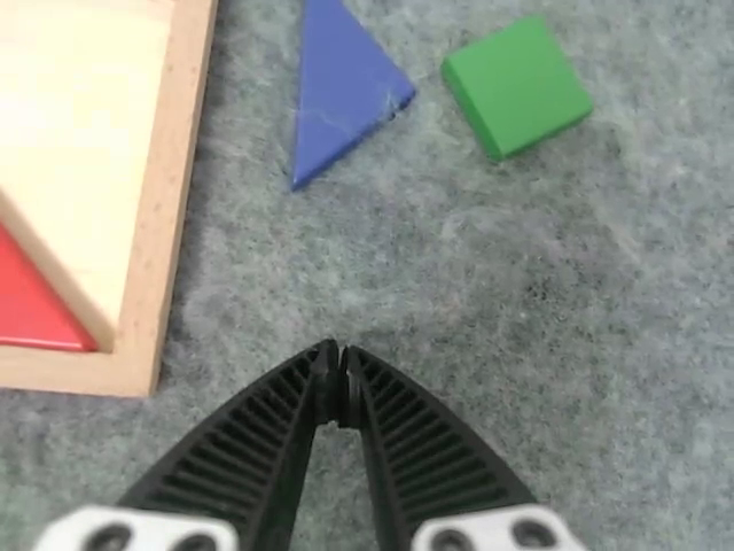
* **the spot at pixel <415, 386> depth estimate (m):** 0.112
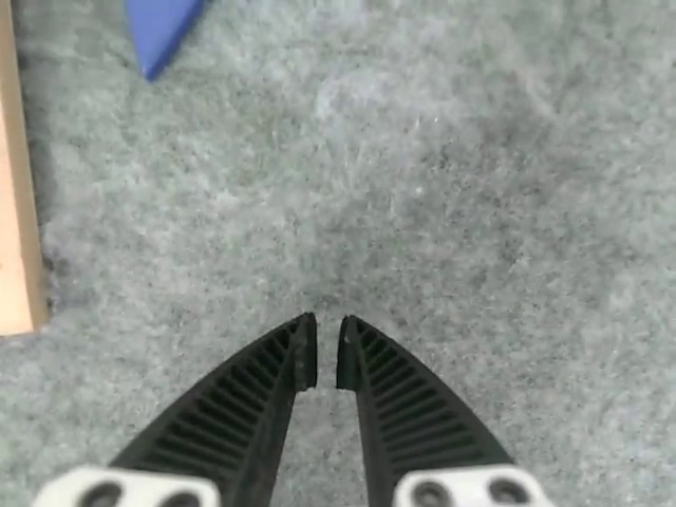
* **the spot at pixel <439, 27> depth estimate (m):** 0.131
